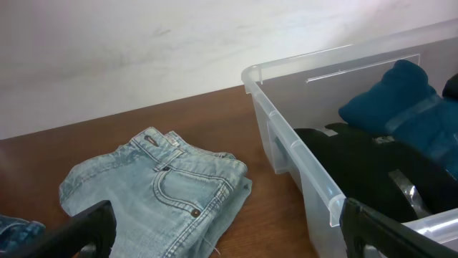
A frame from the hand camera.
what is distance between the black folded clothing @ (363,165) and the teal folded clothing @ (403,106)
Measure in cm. 12.6
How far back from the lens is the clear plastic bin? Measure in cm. 36.4
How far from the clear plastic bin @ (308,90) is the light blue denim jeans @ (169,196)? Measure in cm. 25.7
